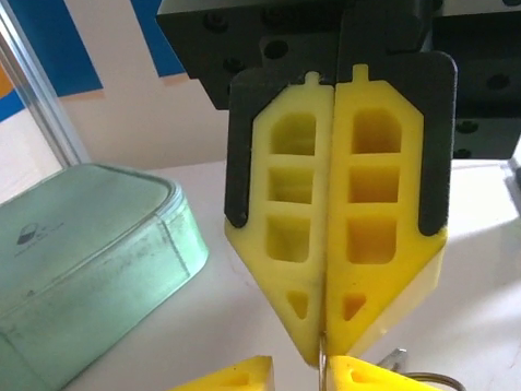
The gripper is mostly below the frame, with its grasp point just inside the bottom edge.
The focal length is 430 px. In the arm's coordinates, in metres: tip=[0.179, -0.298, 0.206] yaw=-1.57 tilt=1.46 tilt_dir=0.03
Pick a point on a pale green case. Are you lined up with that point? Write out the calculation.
Pale green case: pixel (63, 268)
Going straight down, the gripper lands at: (300, 378)
Offset right in the image ~ -0.226 m
Offset up in the image ~ 0.221 m
Image right, in the arm's axes = (cos(yaw), sin(yaw)) = (cos(-1.57), sin(-1.57)) = (0.001, -1.000)
Image up, in the arm's axes = (-sin(yaw), cos(yaw)) = (1.000, 0.001)
Move = offset right * image right + offset up * image up = -0.226 * (0.001, -1.000) + 0.221 * (1.000, 0.001) = (0.221, 0.226) m
New position = tip + move = (0.179, -0.298) + (0.221, 0.226) = (0.400, -0.072) m
Length of the move = sqrt(0.221**2 + 0.226**2) = 0.316 m
Lined up (within 0.02 m)? 0.316 >= 0.02, so no
